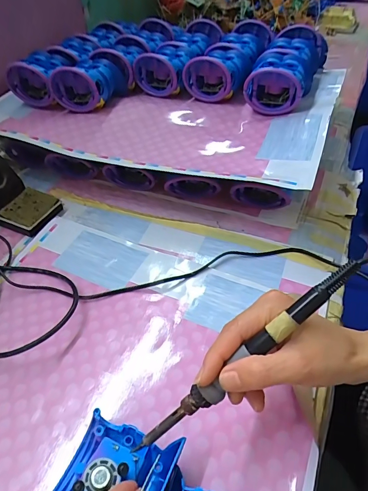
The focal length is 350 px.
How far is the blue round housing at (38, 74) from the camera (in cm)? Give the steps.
Edges: (55, 53), (28, 105)
Actual span ~ 9.7 cm
Span in pixels = sqrt((55 - 28)**2 + (105 - 53)**2) = 59 px
Distance = focal length * actual span / span in pixels = 350 * 9.7 / 59 = 57.5 cm
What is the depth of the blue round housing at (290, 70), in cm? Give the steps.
Edges: (309, 26), (261, 114)
Actual span ~ 16.3 cm
Span in pixels = sqrt((309 - 261)**2 + (114 - 26)**2) = 100 px
Distance = focal length * actual span / span in pixels = 350 * 16.3 / 100 = 57.0 cm
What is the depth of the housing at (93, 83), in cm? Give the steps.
Edges: (54, 98), (121, 70)
Actual span ~ 11.6 cm
Span in pixels = sqrt((121 - 54)**2 + (98 - 70)**2) = 73 px
Distance = focal length * actual span / span in pixels = 350 * 11.6 / 73 = 55.6 cm
